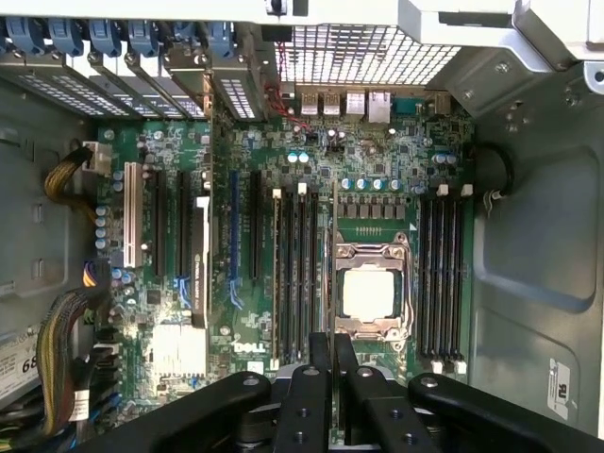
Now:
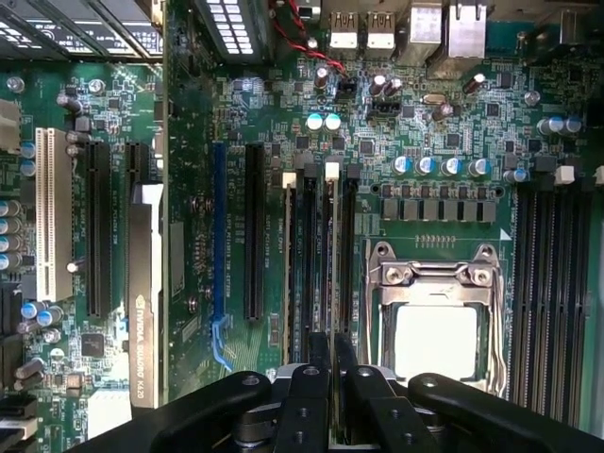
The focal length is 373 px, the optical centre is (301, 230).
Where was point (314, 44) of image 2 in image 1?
[292, 111]
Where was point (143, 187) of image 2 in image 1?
[197, 198]
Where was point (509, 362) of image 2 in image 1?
[416, 307]
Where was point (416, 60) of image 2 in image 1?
[355, 120]
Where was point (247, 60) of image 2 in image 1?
[251, 120]
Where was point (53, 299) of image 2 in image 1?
[133, 266]
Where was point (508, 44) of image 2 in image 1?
[411, 110]
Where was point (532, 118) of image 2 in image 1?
[428, 154]
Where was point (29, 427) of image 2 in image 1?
[115, 347]
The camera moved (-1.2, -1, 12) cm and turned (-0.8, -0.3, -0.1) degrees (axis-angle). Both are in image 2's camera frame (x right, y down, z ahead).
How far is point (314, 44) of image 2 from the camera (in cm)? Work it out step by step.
Match in image 1: (292, 111)
Lens distortion: small
Corrected for the turn = (292, 111) rotated by (0.8, 0.3, 0.1) degrees = (294, 105)
Disparity in y = 105 - 44 = 61 px
Pixels from centre = 105 - 230 = -125 px
Depth = (focal length * move down - pixels from centre * move ahead) / disparity = (373 * (-1) - (-125) * 12) / 61 = (-373 - (-1500)) / 61 = 1127 / 61 = 18.5 cm
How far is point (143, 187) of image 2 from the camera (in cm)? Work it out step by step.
Match in image 1: (197, 198)
Lens distortion: small
Corrected for the turn = (197, 198) rotated by (0.8, 0.3, 0.1) degrees = (199, 193)
Disparity in x = 199 - 143 = 56 px
Pixels from centre = 199 - 301 = -102 px
Depth = (focal length * move right - pixels from centre * move ahead) / disparity = (373 * (-1.2) - (-102) * 12) / 56 = (-447.6 - (-1224)) / 56 = 776.4 / 56 = 13.9 cm
